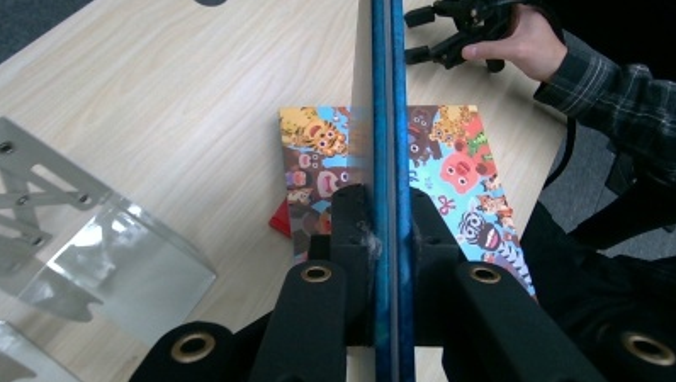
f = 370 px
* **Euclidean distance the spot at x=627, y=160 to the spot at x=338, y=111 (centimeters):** 146.1
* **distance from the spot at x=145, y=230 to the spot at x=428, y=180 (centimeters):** 30.8
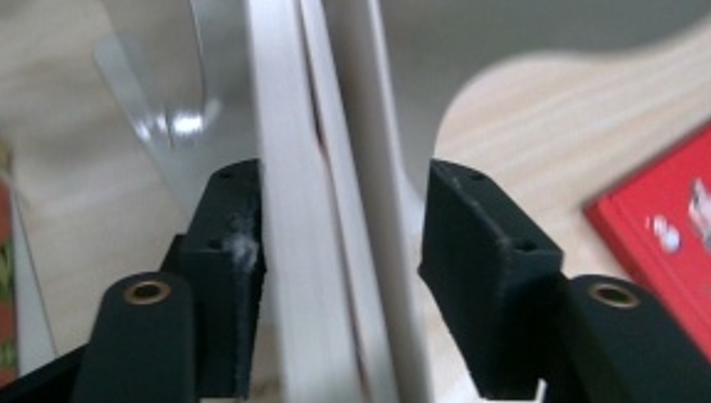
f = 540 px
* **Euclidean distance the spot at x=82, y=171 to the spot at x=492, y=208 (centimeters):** 16.2
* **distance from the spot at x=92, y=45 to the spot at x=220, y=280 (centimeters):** 17.7
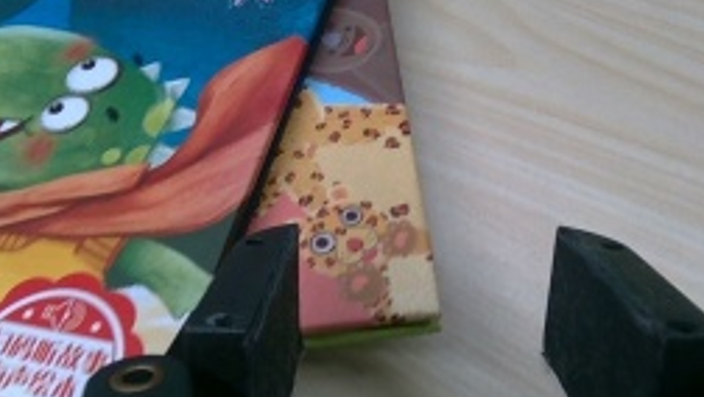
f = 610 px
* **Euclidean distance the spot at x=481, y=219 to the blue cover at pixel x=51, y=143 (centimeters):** 10.6
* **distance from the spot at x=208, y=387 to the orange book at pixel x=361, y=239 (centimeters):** 6.4
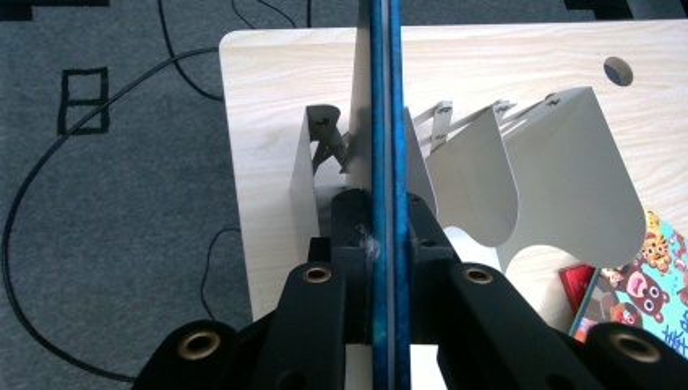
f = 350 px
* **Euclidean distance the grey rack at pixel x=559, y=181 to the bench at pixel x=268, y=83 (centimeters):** 30.4
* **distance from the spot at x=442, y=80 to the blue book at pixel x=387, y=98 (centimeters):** 39.1
